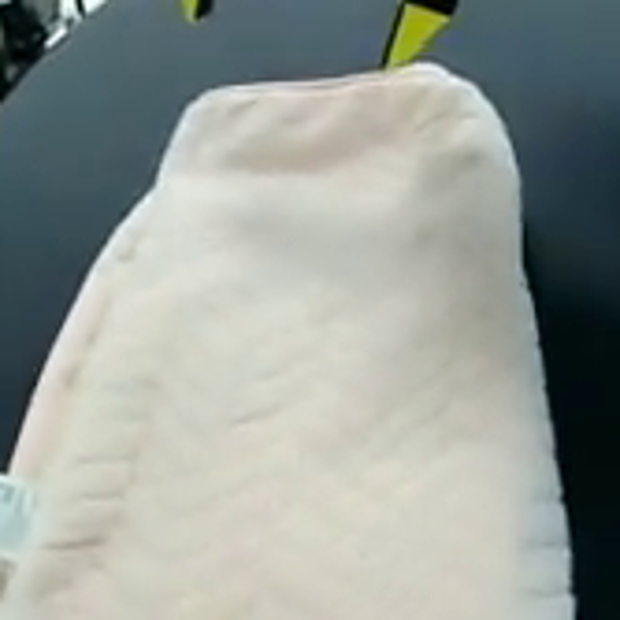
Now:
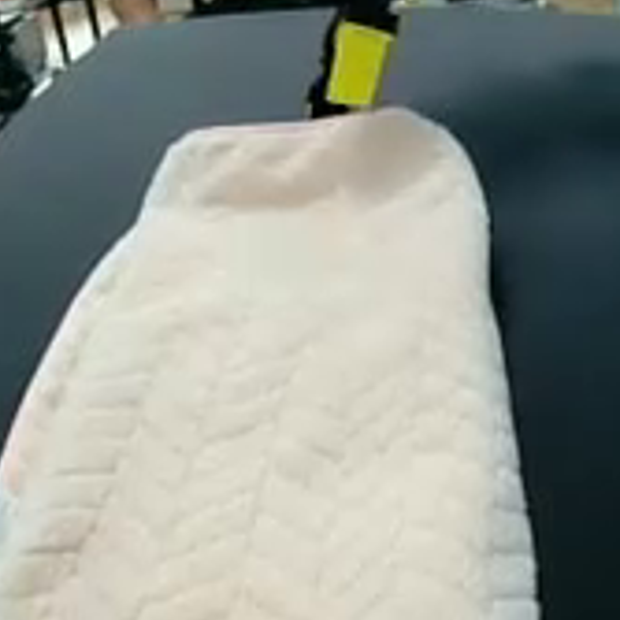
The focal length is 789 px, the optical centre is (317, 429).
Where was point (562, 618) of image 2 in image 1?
[595, 613]
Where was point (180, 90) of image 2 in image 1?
[198, 44]
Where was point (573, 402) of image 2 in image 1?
[606, 378]
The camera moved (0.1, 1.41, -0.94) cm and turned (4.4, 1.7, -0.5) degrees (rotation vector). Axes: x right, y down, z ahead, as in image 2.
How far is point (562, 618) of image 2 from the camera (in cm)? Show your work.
In image 1: (595, 613)
Lens distortion: too large to triangulate
Depth by eye ~ 23.7 cm
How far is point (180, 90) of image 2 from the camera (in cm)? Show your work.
In image 1: (198, 44)
Lens distortion: too large to triangulate
Depth by eye ~ 56.7 cm
